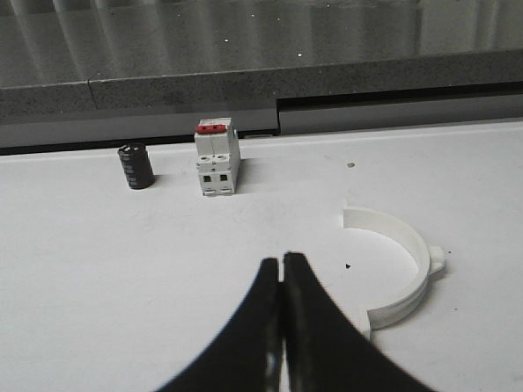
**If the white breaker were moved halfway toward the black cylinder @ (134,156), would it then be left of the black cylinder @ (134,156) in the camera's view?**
no

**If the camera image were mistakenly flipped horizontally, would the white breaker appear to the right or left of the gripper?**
right

